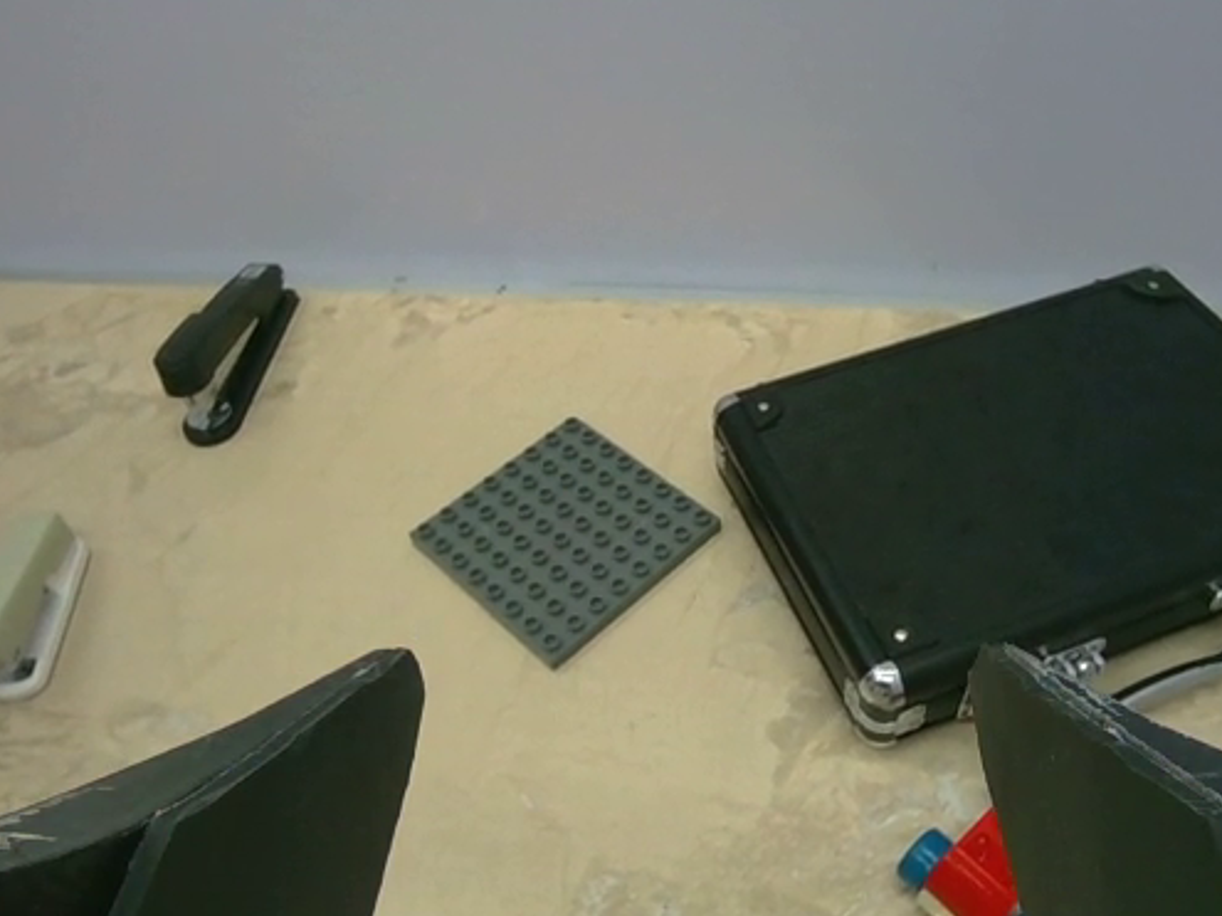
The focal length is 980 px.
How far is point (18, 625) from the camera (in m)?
0.500
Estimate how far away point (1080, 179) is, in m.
0.611
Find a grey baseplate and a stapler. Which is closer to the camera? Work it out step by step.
Grey baseplate: at (573, 529), depth ≈ 55.2 cm
Stapler: at (255, 302), depth ≈ 65.6 cm
Depths: 55.2 < 65.6
Answer: grey baseplate
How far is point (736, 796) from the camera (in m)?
0.459
